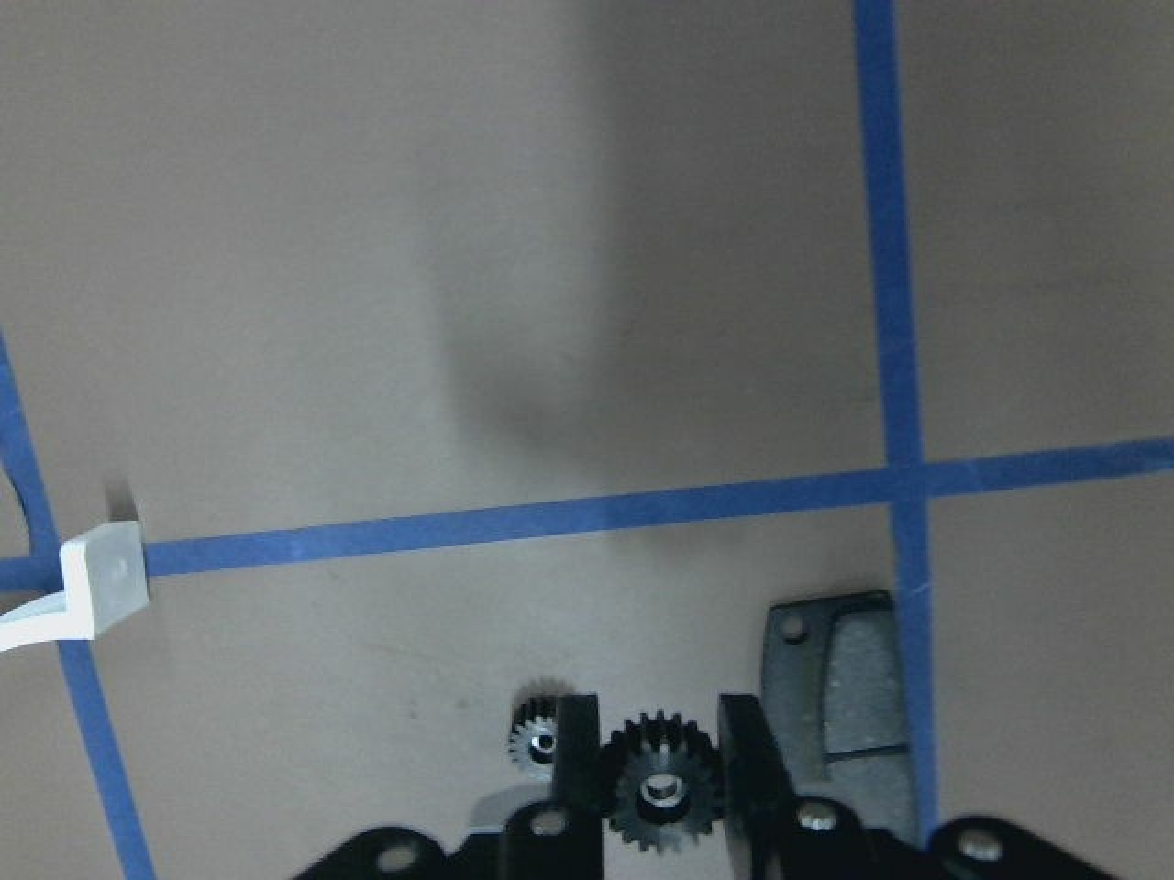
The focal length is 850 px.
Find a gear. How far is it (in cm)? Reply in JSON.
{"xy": [536, 728], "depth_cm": 24.3}
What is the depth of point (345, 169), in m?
0.215
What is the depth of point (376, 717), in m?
0.251
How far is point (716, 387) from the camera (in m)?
0.228
